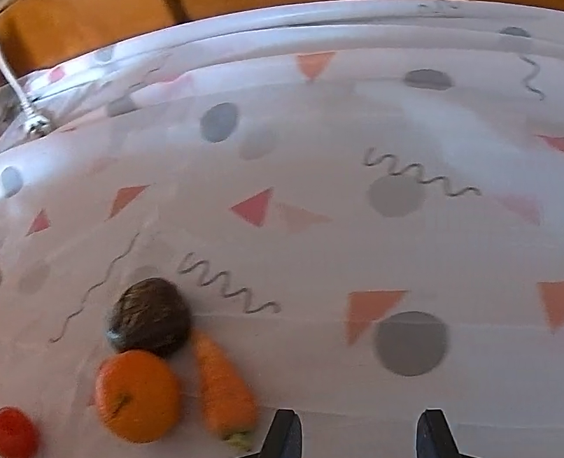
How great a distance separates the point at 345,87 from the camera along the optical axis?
0.855 ft

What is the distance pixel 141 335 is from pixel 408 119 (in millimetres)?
185

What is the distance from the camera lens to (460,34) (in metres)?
0.28

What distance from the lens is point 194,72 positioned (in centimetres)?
29.6

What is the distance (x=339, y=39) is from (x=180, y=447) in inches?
11.42

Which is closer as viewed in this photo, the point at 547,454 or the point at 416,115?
the point at 547,454

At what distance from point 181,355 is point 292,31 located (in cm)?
26.5

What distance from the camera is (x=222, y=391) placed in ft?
0.53

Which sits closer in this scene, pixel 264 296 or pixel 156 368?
pixel 156 368

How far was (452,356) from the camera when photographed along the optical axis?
0.15 meters

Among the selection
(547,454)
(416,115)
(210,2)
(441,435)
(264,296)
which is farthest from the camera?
(210,2)

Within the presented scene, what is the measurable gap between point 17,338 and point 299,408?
0.20 metres

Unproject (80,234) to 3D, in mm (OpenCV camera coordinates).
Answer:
(-140, -1, 276)

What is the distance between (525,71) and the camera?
21.2 centimetres

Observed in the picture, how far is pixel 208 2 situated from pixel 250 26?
6.6 cm

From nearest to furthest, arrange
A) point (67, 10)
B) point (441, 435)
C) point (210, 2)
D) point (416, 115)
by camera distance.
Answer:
point (441, 435)
point (416, 115)
point (210, 2)
point (67, 10)

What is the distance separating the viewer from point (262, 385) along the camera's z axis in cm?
17.3

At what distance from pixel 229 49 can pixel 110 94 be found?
0.436 feet

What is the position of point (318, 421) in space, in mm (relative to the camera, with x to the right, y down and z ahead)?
(13, 75, 156)

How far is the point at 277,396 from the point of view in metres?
0.17

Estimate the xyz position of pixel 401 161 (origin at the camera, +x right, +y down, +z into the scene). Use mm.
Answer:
(65, -39, 232)

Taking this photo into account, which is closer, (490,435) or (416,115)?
(490,435)

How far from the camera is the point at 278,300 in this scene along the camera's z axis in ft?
0.65
